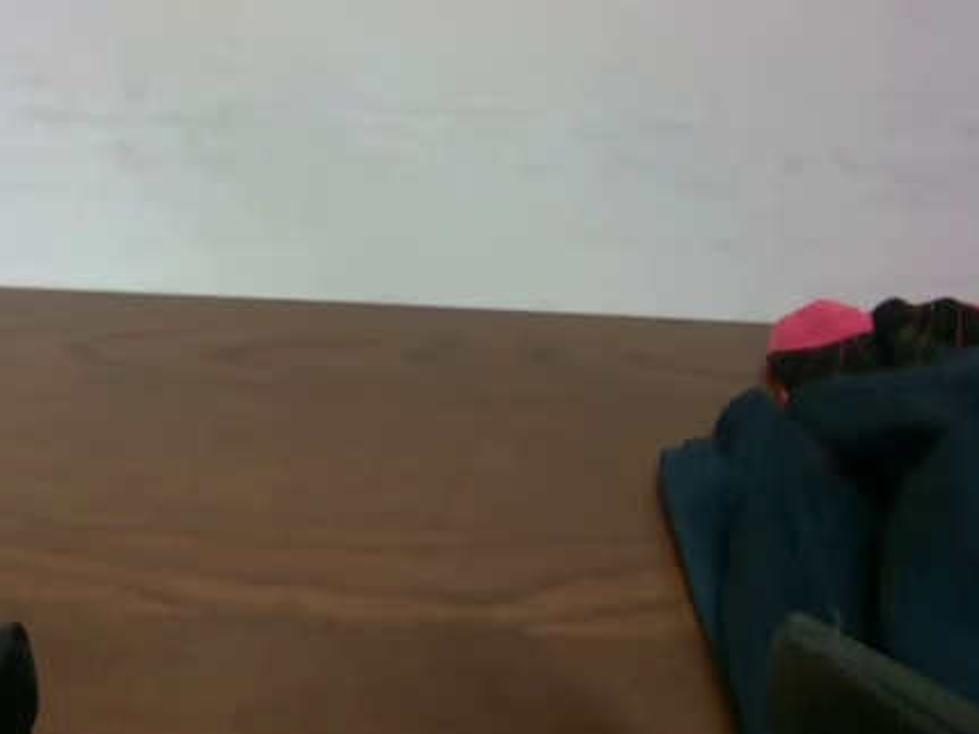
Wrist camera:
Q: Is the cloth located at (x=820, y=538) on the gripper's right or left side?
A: right
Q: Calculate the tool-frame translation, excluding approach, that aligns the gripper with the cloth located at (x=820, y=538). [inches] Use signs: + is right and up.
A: (8, -5)
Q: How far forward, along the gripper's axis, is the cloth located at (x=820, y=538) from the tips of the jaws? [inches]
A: 8
